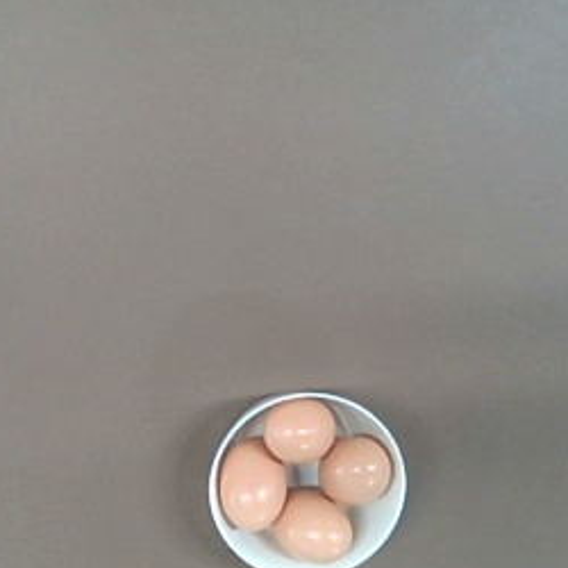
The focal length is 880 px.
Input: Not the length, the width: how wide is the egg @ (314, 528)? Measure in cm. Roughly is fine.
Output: 5 centimetres
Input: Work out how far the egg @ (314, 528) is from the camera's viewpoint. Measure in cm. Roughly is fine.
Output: 52 centimetres
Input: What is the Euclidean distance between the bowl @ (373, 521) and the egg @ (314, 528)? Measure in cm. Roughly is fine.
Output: 4 centimetres
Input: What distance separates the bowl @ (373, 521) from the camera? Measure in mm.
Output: 535 millimetres
